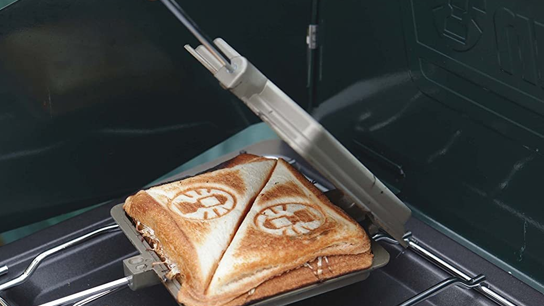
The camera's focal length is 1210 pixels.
1. What is the depth value of the toasted bread slice at (284, 245), in m? Leave out the unit.
0.686
